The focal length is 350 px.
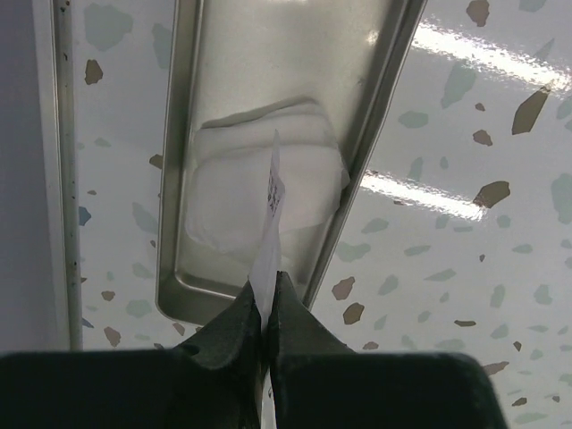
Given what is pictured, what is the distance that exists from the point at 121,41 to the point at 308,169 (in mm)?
104

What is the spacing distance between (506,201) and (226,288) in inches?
6.80

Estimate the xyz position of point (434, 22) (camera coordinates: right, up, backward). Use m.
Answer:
(0.061, 0.083, -0.147)

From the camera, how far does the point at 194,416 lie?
38mm

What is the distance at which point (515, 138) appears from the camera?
6.65 inches

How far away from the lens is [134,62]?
0.16 m

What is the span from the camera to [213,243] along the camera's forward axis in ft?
0.54

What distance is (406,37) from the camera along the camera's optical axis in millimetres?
150

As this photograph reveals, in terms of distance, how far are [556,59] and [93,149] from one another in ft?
0.75

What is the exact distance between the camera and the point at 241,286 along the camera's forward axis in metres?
0.23

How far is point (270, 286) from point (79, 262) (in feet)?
0.56

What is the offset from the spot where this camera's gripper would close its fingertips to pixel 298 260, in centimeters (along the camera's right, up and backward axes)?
(1.3, -0.2, -6.4)

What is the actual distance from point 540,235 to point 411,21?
0.14 metres

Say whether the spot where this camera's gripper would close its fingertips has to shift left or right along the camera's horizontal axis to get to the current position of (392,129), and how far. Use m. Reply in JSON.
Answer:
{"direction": "right", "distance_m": 0.058}

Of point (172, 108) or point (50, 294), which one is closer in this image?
point (172, 108)

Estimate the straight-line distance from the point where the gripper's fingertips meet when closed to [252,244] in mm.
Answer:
25

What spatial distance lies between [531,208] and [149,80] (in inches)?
8.20

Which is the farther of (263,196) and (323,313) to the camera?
(323,313)

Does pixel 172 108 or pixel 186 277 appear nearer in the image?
pixel 172 108

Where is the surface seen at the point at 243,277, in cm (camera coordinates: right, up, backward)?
(-3.1, -3.8, -22.3)

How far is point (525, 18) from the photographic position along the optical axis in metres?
0.14

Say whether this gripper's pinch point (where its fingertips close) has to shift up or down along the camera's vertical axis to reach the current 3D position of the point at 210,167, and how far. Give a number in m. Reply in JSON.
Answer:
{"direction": "up", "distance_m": 0.048}

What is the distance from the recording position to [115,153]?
186mm

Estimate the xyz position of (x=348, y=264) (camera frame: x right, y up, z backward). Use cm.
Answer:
(3.4, -2.8, -21.3)

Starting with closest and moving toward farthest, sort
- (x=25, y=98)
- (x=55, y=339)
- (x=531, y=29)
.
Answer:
(x=531, y=29)
(x=25, y=98)
(x=55, y=339)

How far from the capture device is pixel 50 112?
19.3 centimetres

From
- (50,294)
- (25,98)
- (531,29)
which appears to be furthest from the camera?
(50,294)
